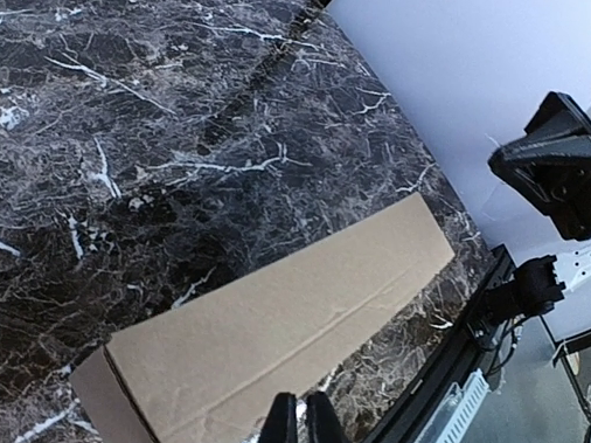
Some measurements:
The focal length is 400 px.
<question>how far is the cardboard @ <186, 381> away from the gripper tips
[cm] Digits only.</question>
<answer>7.0</answer>
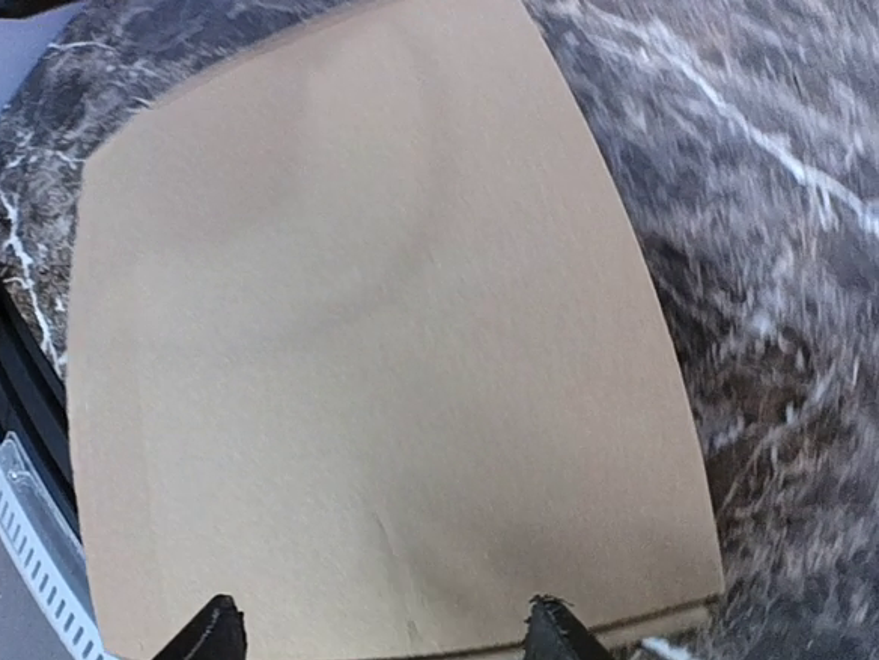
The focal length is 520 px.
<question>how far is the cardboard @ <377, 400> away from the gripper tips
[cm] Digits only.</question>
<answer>7.5</answer>
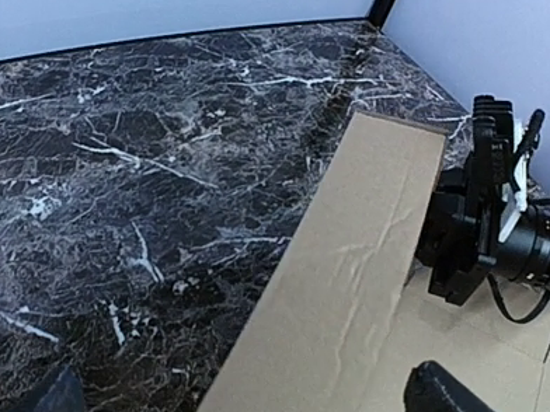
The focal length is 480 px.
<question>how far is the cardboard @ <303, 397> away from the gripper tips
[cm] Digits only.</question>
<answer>9.7</answer>
